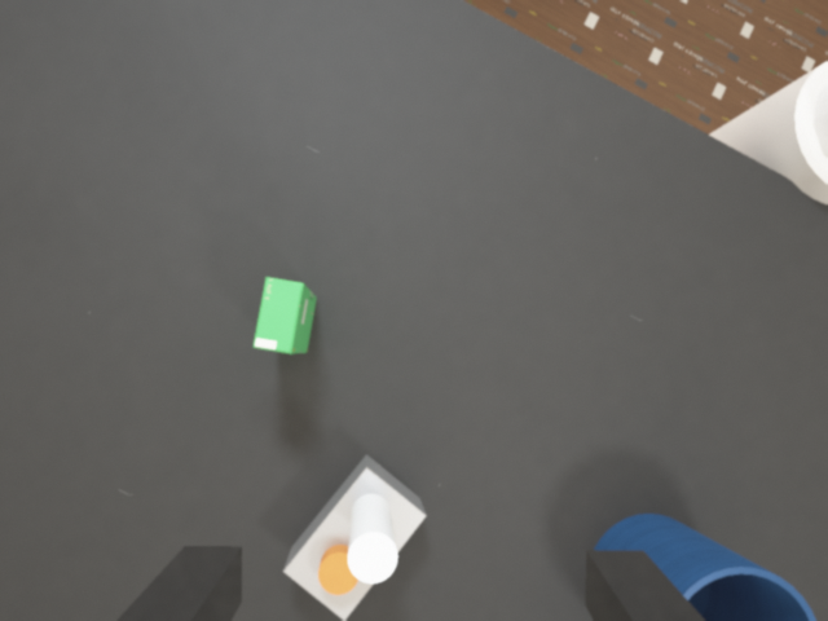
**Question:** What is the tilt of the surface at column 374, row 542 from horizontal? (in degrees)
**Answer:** 0°.

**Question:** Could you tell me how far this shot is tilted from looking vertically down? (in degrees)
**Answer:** 7°.

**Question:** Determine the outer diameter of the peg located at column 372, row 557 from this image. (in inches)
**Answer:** 0.8 inches.

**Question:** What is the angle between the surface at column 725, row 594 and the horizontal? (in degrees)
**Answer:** 90°.

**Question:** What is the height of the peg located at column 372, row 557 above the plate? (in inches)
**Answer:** 2.2 inches.

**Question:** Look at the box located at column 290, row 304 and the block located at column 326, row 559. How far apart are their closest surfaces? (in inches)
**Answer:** 2.6 inches.

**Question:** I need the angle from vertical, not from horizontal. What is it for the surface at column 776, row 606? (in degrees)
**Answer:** 0°.

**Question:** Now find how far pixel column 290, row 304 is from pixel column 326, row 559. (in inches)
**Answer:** 4.7 inches.

